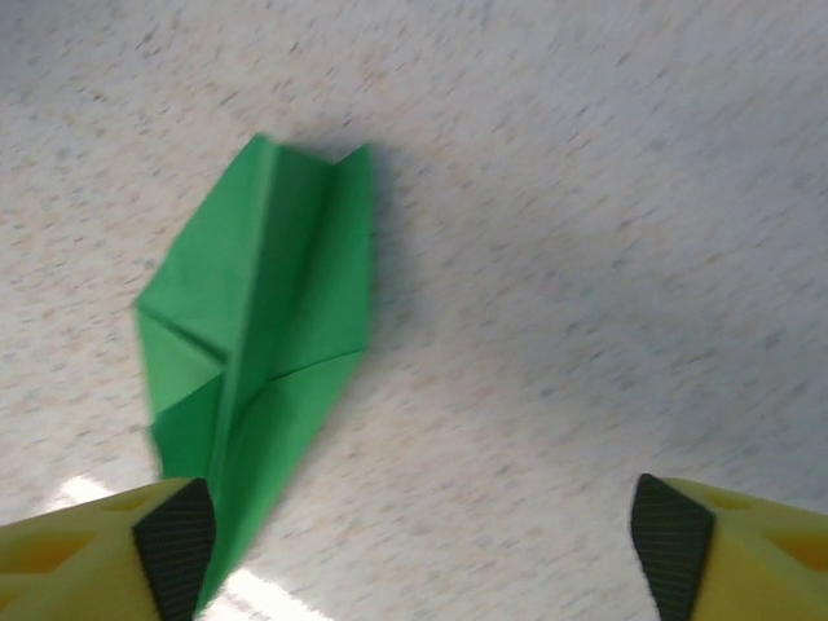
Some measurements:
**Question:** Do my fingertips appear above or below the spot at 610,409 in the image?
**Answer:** The fingertips appear below the spot at 610,409 in the image.

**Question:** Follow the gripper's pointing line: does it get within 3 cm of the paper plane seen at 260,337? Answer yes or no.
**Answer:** no

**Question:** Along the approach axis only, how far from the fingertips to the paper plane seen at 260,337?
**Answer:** Something like 11.5 cm.

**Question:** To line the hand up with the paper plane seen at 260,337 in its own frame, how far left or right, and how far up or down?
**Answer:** Move 6.6 cm left and 2.8 cm down.

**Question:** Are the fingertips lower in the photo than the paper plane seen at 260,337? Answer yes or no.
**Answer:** Yes.

